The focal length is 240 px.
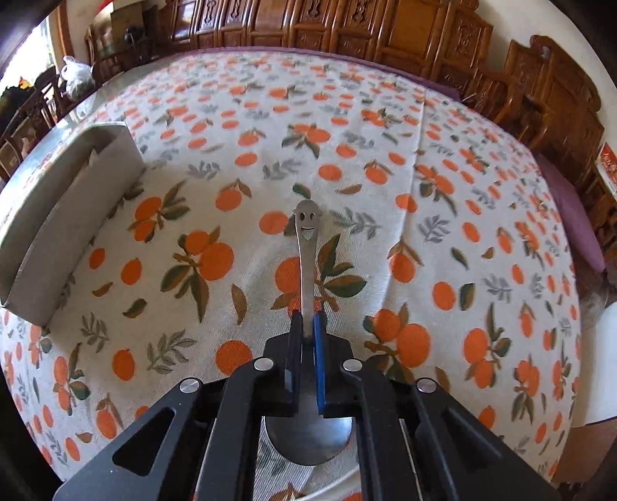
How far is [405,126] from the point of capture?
0.251 metres

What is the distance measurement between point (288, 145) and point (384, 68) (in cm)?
92.2

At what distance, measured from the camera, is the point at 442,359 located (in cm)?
12.5

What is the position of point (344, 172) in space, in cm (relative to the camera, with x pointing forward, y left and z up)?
(19.5, -3.2, 7.6)

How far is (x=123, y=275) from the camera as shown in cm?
13.8

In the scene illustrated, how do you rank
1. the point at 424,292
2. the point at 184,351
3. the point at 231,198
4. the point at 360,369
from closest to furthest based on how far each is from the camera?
the point at 360,369 → the point at 184,351 → the point at 424,292 → the point at 231,198

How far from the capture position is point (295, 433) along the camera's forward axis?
84 millimetres

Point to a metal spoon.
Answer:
(307,251)

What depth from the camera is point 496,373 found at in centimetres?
11.8

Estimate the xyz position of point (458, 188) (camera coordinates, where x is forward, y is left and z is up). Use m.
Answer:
(0.203, -0.157, 0.075)

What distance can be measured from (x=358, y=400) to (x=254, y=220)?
13.5 centimetres

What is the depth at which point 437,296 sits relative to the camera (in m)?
0.145

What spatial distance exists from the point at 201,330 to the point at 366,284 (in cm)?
10.5

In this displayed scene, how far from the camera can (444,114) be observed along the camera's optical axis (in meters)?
0.301

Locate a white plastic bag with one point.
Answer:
(77, 77)

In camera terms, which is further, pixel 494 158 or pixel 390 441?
pixel 494 158

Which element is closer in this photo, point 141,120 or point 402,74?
point 141,120

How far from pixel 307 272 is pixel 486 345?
0.466ft

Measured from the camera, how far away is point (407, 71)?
0.738m
